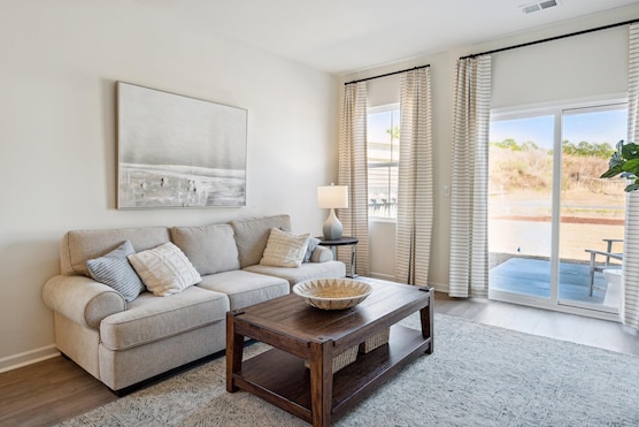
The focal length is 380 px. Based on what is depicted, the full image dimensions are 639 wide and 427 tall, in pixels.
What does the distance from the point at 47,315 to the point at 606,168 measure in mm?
4759

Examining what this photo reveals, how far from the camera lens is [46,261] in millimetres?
2806

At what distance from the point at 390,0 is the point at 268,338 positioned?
2796 mm

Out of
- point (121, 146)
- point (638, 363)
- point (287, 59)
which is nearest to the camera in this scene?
point (638, 363)

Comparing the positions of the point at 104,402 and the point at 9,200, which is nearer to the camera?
the point at 104,402

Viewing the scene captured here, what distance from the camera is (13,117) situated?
2.62 m

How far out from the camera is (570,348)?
2777mm

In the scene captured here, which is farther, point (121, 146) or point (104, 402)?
point (121, 146)

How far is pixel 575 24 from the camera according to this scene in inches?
133

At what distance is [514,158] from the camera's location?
3.90 metres

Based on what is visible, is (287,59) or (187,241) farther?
(287,59)

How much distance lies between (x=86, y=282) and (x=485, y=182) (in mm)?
3636

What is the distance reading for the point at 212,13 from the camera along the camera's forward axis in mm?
3414

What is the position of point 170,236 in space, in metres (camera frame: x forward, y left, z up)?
(3.30, 1.27, -0.19)

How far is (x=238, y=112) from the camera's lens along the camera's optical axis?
3.98 metres

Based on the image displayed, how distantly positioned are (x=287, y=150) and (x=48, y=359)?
2.98 metres

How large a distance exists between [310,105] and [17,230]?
330cm

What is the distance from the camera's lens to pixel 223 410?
2066 mm

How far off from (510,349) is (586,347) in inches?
23.5

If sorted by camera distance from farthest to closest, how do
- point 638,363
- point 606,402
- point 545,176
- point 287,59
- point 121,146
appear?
point 287,59 > point 545,176 > point 121,146 > point 638,363 > point 606,402

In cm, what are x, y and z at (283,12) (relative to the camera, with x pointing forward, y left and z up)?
(334, 32, 179)

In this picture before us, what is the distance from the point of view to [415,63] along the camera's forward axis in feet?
14.7

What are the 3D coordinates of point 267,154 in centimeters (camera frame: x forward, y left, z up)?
(436, 60, 67)
